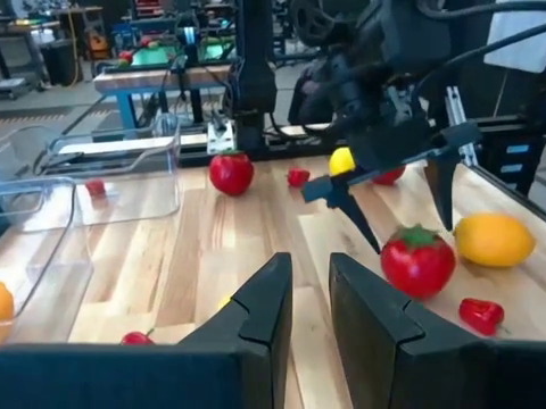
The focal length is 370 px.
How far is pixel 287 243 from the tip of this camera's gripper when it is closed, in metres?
0.345

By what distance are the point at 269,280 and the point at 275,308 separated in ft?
0.049

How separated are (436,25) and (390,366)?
0.928 ft

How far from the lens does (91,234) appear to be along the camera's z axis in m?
0.493

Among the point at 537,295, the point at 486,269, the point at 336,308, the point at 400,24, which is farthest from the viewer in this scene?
the point at 486,269

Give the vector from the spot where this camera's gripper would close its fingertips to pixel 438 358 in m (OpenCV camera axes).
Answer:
(0.010, 0.000, -0.062)

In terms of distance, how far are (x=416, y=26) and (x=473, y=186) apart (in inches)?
14.28

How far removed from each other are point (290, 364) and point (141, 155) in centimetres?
51.4

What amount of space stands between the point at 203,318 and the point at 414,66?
0.287m

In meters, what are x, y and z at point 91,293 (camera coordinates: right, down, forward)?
(-0.193, 0.095, 0.393)

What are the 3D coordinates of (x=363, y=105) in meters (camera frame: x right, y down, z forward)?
(0.079, -0.087, 0.321)

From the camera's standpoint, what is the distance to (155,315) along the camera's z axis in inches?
14.25

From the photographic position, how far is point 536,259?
0.403m

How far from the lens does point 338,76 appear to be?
335mm

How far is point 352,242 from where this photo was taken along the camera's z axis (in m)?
0.448

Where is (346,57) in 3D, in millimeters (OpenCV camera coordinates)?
(66, -132, 329)

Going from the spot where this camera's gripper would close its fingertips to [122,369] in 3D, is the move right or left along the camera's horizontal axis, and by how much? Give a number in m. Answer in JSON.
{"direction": "left", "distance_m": 0.027}

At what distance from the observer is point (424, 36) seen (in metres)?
0.269

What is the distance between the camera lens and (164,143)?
751 millimetres

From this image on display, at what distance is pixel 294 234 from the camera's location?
469 millimetres

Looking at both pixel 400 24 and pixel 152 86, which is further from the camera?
pixel 152 86

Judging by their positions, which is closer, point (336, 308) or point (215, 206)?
point (336, 308)

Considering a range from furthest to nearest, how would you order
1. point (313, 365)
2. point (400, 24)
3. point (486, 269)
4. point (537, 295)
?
point (486, 269)
point (537, 295)
point (313, 365)
point (400, 24)

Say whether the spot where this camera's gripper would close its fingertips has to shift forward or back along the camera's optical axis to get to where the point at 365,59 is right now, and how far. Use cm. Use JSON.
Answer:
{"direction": "forward", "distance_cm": 19.8}

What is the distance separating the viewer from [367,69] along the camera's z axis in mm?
310

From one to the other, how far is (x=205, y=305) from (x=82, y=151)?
49.9 cm
